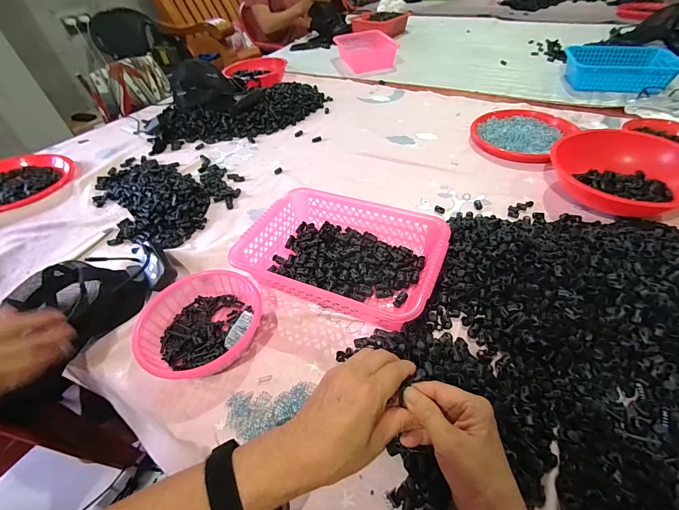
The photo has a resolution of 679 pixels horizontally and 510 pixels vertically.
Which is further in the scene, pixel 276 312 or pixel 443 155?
pixel 443 155

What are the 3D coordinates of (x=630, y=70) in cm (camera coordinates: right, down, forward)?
(92.0, -58.3, 99.5)

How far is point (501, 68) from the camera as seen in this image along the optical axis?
1221mm

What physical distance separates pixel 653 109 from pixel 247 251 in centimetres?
115.6

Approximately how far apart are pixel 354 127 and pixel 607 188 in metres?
0.621

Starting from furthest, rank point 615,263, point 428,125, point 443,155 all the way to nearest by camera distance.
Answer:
point 428,125, point 443,155, point 615,263

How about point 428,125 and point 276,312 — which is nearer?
point 276,312

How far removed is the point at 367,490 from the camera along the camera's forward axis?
0.338 metres

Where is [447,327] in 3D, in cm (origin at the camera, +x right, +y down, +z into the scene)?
(15.7, 10.6, 46.2)

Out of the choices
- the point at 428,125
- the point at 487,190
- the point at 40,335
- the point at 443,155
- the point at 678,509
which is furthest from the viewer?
the point at 428,125

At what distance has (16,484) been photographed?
821mm

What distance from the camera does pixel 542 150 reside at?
737mm

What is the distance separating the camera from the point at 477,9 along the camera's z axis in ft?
6.330

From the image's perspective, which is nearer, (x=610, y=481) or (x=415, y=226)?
(x=610, y=481)

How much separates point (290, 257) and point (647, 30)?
5.646 ft

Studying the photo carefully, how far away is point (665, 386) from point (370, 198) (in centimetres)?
53.1

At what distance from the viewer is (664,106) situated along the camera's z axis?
2.908 ft

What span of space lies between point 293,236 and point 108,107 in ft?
4.259

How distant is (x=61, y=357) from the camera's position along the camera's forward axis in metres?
0.432

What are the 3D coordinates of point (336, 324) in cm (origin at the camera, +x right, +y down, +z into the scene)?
(-0.4, 10.5, 48.3)

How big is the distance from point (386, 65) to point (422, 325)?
1214 mm

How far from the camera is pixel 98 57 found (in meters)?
2.133

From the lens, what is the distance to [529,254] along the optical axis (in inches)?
18.28
